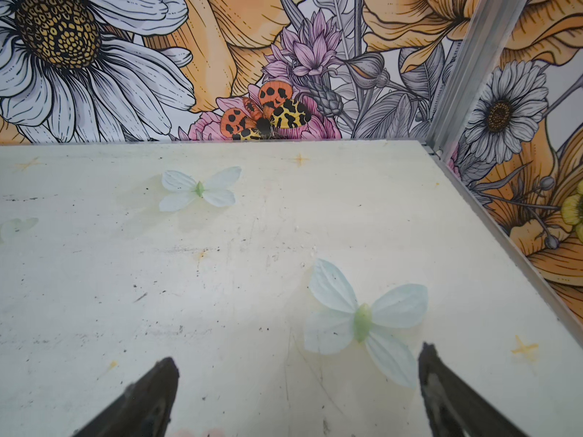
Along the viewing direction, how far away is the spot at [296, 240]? 255 mm
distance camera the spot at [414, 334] 187 mm
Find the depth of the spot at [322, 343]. 183 mm
